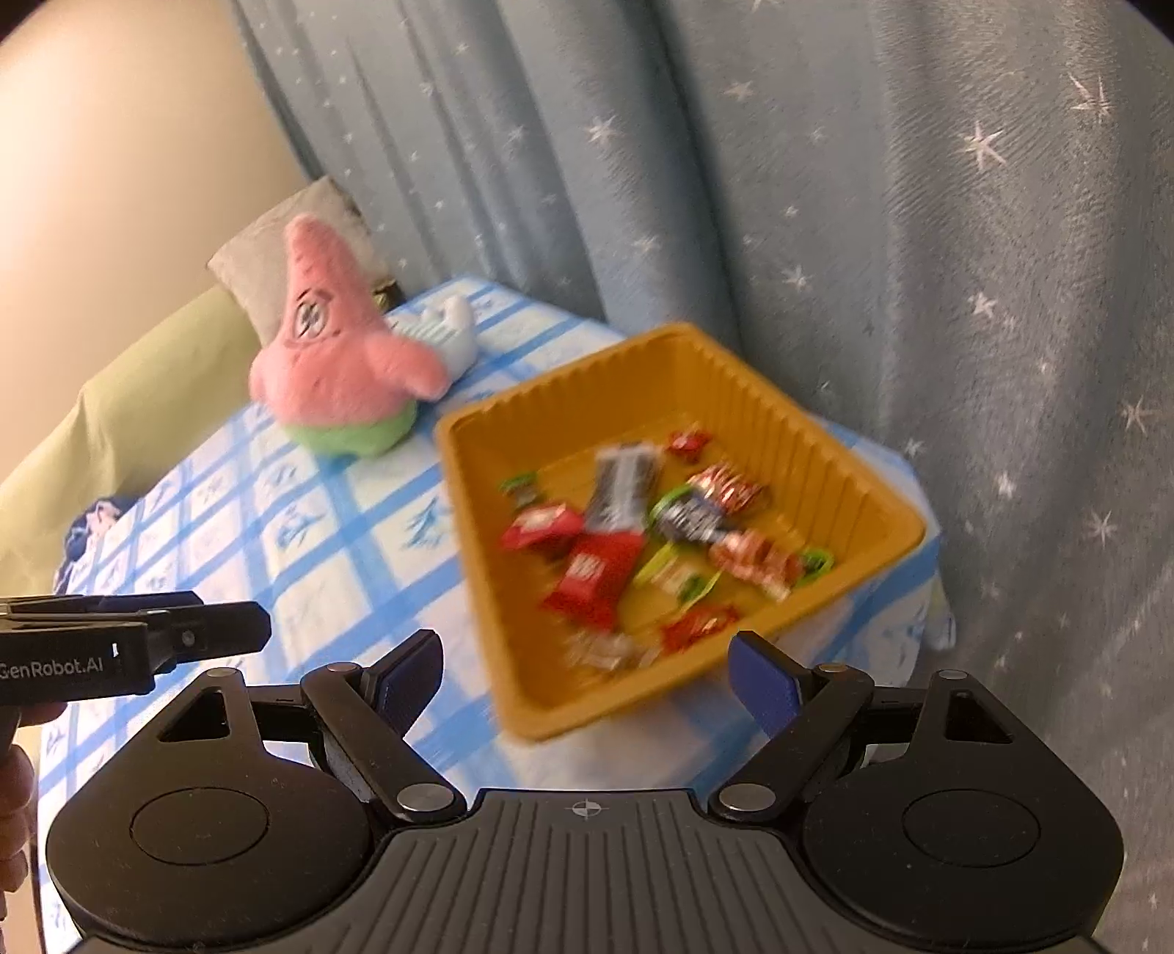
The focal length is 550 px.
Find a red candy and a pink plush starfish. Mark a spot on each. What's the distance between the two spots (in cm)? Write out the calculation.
Red candy: at (601, 568), depth ≈ 31.3 cm
Pink plush starfish: at (336, 365), depth ≈ 44.2 cm
Gap in the image plane ≈ 28.1 cm
Depth gap = 44.2 − 31.3 = 12.9 cm
Total distance = √(gap in the image plane² + depth gap²) = √(28.1² + 12.9²) = 30.9 cm
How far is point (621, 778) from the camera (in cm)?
24.8
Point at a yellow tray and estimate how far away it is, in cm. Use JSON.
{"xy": [666, 379], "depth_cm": 42.4}
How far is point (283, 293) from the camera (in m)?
1.191
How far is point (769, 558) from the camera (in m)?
0.290
